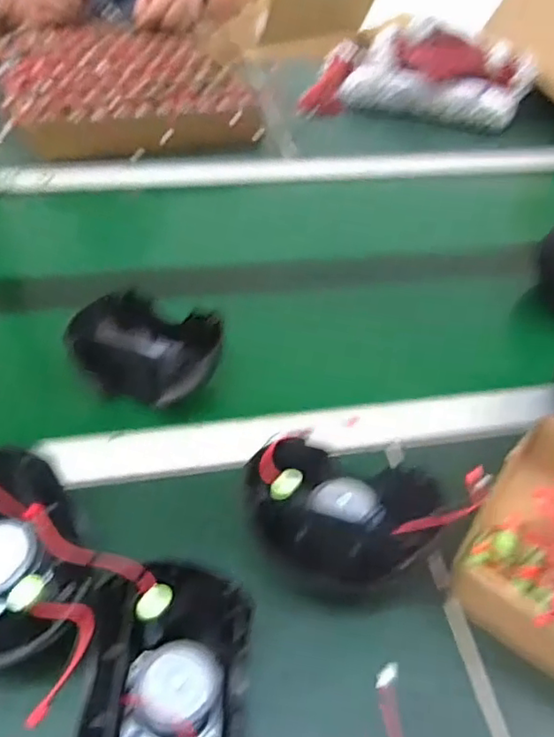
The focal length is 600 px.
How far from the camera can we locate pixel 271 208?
0.929 meters

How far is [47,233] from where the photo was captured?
0.817 meters

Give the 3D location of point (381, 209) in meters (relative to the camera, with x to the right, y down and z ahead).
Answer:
(0.158, -0.241, 0.923)

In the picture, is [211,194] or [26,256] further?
[211,194]

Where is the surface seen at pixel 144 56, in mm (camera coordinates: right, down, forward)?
(-205, -482, 954)

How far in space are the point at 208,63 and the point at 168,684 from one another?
916 millimetres

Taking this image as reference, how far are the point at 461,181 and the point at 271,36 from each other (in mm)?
910

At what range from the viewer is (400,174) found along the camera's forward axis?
34.99 inches

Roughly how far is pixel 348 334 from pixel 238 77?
0.482m

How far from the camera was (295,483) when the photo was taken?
1.307 ft

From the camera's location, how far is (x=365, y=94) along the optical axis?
977mm

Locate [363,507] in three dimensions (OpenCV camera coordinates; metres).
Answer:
(0.059, 0.095, 0.408)

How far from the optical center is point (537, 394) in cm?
51.9

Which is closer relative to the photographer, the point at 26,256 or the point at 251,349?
the point at 251,349

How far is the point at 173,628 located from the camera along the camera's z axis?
1.193ft

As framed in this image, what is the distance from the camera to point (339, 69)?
1.052 meters

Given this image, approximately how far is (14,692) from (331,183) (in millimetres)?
774

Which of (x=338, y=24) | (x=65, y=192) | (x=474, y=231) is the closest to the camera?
(x=65, y=192)

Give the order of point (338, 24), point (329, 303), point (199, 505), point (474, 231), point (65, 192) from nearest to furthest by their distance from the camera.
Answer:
point (199, 505) < point (329, 303) < point (65, 192) < point (474, 231) < point (338, 24)

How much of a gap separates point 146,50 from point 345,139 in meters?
0.347

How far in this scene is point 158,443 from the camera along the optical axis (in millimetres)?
485

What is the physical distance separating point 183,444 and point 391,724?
0.266 meters

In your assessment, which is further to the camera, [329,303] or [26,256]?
[26,256]
